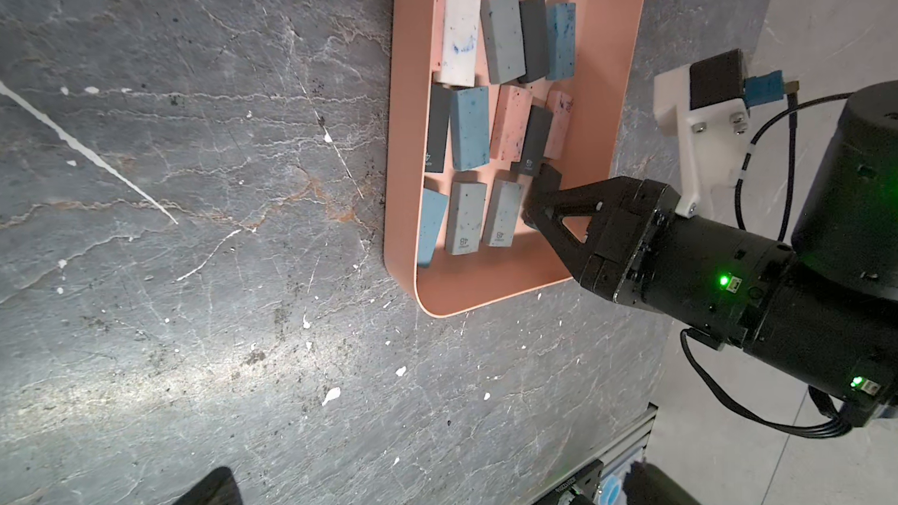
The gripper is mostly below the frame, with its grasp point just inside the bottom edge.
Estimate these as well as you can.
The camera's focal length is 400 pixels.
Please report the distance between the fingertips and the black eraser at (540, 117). 24.2 centimeters.
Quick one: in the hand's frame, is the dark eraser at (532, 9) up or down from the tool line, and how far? Up by 11.1 centimeters.
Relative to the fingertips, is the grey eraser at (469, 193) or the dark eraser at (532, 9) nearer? The grey eraser.
